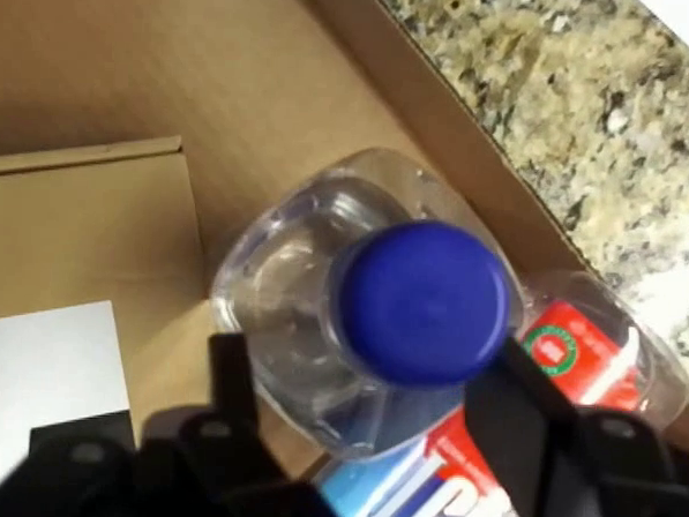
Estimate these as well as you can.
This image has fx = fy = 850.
1. How far is the spot at (x=484, y=512) to the cardboard tray at (x=21, y=45)? Use cm. Number only.
23.8
2. 10 centimetres — is the spot at (x=247, y=364) closer than that to the camera? Yes or no?
no
3. is the cardboard tray at (x=21, y=45) further away than 16 centimetres from cam
Yes or no?
yes
4. How far from the camera would you say the spot at (x=608, y=74) is? Use cm. Number only.
35.8
5. Tell which is farther away: the spot at (x=484, y=512) or the spot at (x=515, y=232).
spot at (x=515, y=232)
6. Tell me the distance from the viewpoint to the spot at (x=28, y=208). Use cm. Number only.
27.7
7. Estimate the distance that separates the spot at (x=446, y=99) and the spot at (x=526, y=502). Use cm. Number only.
19.0
